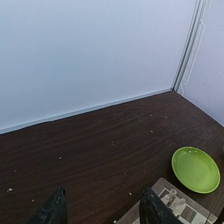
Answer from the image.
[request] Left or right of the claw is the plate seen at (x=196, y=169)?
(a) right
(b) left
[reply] a
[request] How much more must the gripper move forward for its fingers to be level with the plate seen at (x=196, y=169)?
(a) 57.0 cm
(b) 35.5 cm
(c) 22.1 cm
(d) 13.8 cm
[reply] c
